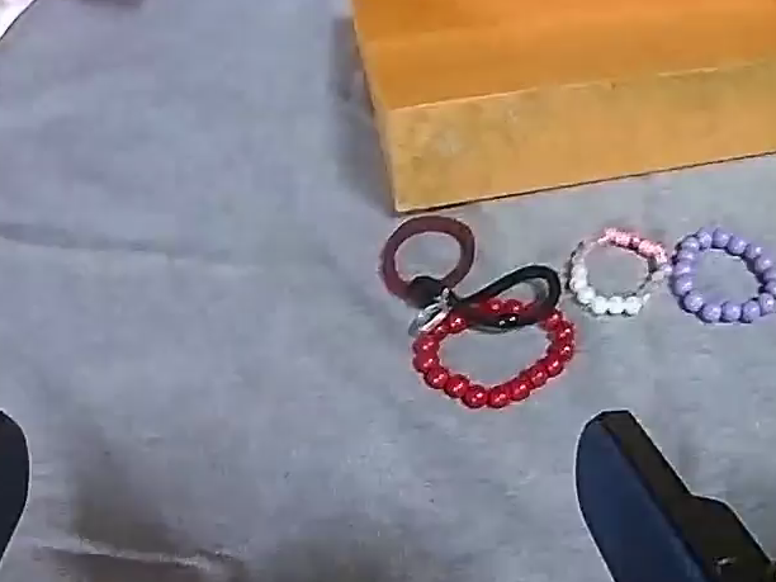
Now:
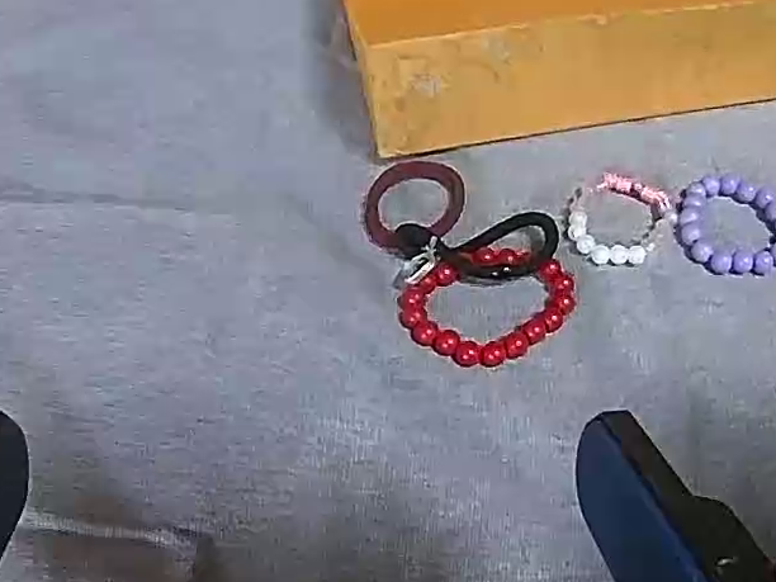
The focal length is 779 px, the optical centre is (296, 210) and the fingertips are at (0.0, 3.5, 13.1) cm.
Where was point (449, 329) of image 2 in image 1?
[459, 374]
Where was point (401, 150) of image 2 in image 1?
[417, 205]
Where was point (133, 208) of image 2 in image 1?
[164, 256]
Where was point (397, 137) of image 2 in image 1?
[414, 194]
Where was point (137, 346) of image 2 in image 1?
[170, 386]
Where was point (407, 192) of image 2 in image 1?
[421, 245]
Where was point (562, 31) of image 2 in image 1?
[572, 93]
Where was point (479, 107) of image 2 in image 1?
[492, 165]
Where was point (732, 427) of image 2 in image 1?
[719, 464]
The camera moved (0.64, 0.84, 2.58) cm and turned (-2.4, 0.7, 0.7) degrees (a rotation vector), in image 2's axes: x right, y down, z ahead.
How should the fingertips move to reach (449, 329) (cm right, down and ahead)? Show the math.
Same point in image 1: (459, 374)
Lens distortion: small
Corrected for the turn = (459, 374) rotated by (2.4, -0.7, -0.7) degrees = (450, 338)
Parallax in y = 338 - 329 = 9 px, too small to triangulate
Depth ≈ 29.5 cm
Right of the camera = (x - centre x) * depth / focal length = (449 - 296) * 29.5 / 779 = 5.8 cm
Down from the camera = (y - centre y) * depth / focal length = (329 - 210) * 29.5 / 779 = 4.5 cm
Offset = (right, down, depth) - fingertips = (5.8, 4.5, 29.5) - (0.0, 3.5, 13.1) = (5.8, 1.0, 16.4) cm
Between the fingers? no
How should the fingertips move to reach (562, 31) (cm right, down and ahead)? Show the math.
Same point in image 1: (572, 93)
Lens distortion: too large to triangulate
Depth ≈ 32.8 cm
Right of the camera ≈ 11.9 cm
Down from the camera ≈ -8.0 cm
Offset = (right, down, depth) - fingertips = (11.9, -8.0, 32.8) - (0.0, 3.5, 13.1) = (11.9, -11.5, 19.7) cm
Between the fingers? no
